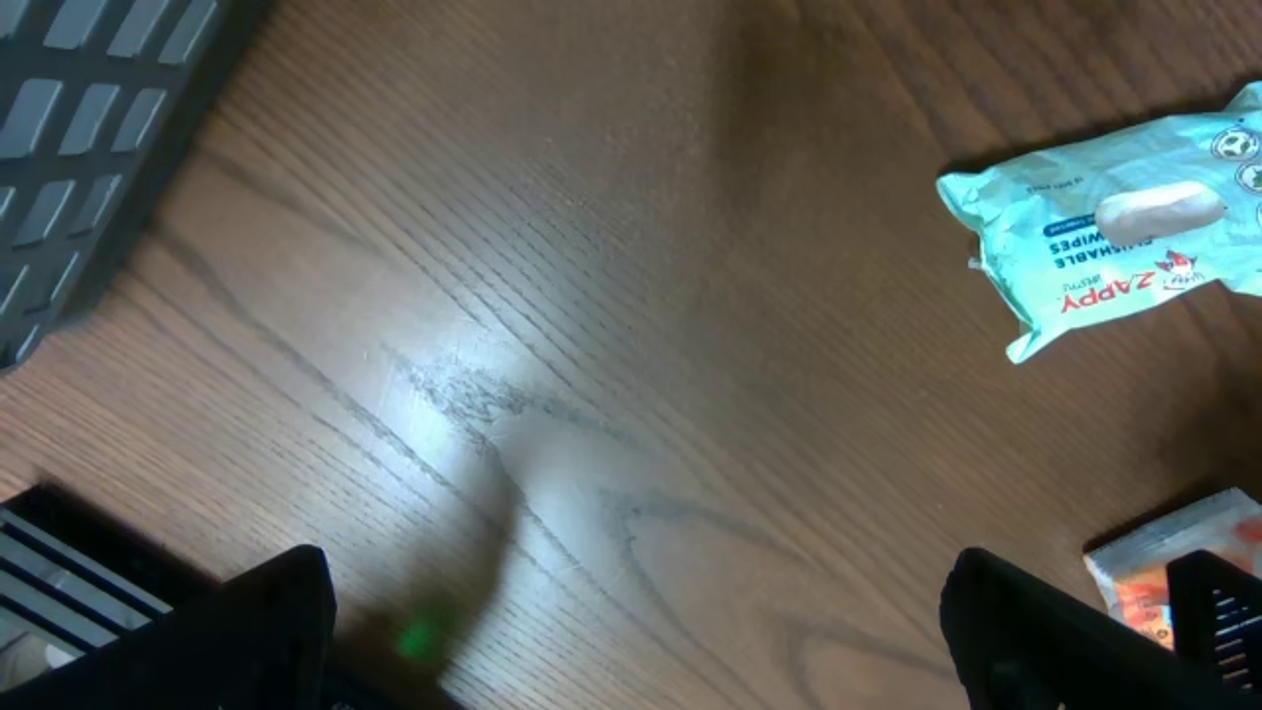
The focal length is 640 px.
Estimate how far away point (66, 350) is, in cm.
29.7
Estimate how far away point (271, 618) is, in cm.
8.1
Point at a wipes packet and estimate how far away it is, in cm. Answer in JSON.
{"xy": [1115, 217], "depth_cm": 23.9}
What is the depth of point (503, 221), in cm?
27.7
